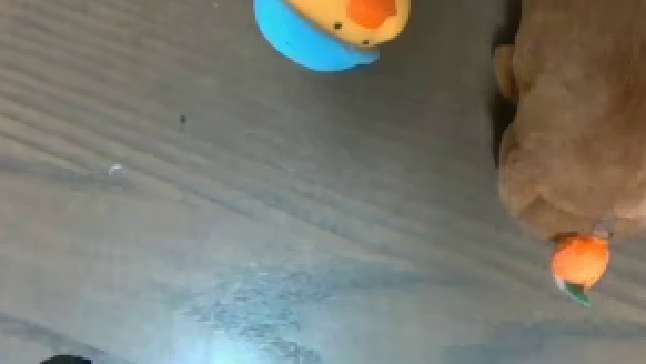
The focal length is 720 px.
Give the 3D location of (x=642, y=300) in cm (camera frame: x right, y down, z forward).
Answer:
(13.6, 5.1, 29.4)

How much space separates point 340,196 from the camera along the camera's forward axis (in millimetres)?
300

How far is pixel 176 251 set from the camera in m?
0.303

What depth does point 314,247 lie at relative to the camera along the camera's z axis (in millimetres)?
300

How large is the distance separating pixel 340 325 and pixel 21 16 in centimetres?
17.8

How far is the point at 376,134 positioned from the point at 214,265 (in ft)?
0.276

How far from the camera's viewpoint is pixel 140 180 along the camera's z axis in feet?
0.994

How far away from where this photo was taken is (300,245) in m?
0.300

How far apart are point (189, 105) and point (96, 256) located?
70mm

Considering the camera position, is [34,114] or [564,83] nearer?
[564,83]

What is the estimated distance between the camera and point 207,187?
30.2cm

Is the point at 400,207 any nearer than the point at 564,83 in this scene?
No

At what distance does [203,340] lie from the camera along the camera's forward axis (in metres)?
0.303

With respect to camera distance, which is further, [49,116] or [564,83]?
[49,116]

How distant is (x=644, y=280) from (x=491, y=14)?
0.131 metres

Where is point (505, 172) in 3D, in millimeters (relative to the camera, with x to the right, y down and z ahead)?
(67, -4, 258)

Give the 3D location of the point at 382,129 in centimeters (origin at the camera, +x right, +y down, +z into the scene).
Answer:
(2.6, -2.2, 29.8)

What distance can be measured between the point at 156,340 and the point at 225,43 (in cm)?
12.3

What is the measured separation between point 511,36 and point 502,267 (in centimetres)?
9.8

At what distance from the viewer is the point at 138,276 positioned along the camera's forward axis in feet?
0.996

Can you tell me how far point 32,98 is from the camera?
0.304 meters
